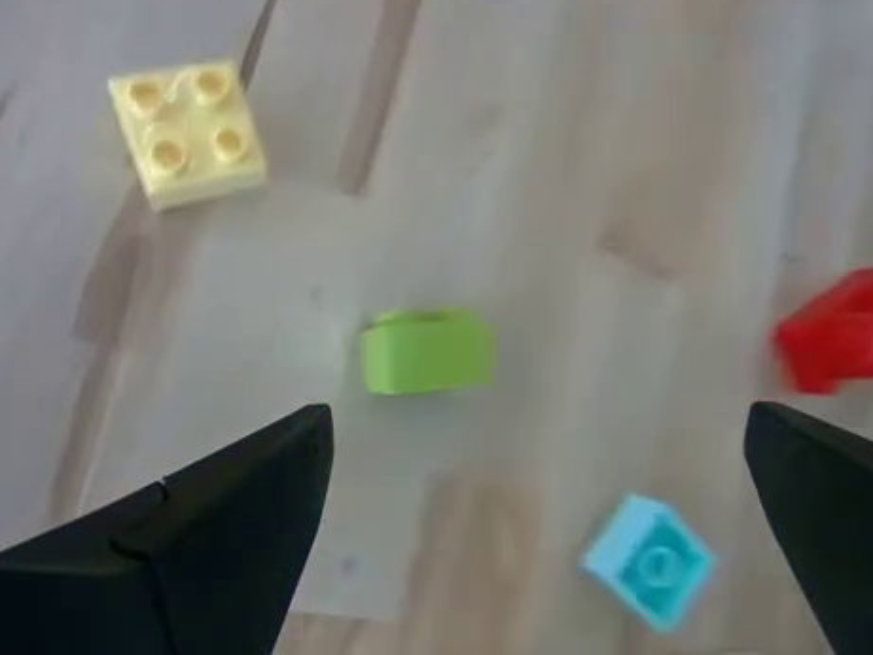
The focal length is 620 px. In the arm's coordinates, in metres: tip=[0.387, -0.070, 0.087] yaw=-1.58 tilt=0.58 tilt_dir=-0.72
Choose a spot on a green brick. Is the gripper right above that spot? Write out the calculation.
Green brick: pixel (428, 349)
Spot straight below the gripper: (402, 401)
Error right in the picture ≈ -0.001 m
Error up in the picture ≈ 0.016 m
Picture right, in the arm's axes = (cos(yaw), sin(yaw)) = (cos(-1.58), sin(-1.58)) = (-0.009, -1.000)
Picture up, in the arm's axes = (-sin(yaw), cos(yaw)) = (1.000, -0.009)
Move = error right * picture right + error up * picture up = -0.001 * (-0.009, -1.000) + 0.016 * (1.000, -0.009) = (0.016, 0.001) m
Target = tip + move = (0.387, -0.070) + (0.016, 0.001) = (0.403, -0.069) m
Distance to move = sqrt(0.016^2 + 0.001^2) = 0.016 m
Lined up (within 0.02 m)? 0.016 < 0.02, so yes
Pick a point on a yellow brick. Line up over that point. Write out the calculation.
Yellow brick: pixel (190, 133)
Spot straight below the gripper: (402, 401)
Error right in the picture ≈ -0.064 m
Error up in the picture ≈ 0.073 m
Picture right, in the arm's axes = (cos(yaw), sin(yaw)) = (cos(-1.58), sin(-1.58)) = (-0.009, -1.000)
Picture up, in the arm's axes = (-sin(yaw), cos(yaw)) = (1.000, -0.009)
Move = error right * picture right + error up * picture up = -0.064 * (-0.009, -1.000) + 0.073 * (1.000, -0.009) = (0.074, 0.063) m
Target = tip + move = (0.387, -0.070) + (0.074, 0.063) = (0.461, -0.007) m
Distance to move = sqrt(0.074^2 + 0.063^2) = 0.097 m
Lined up already (within 0.02 m)? 0.097 >= 0.02, so no
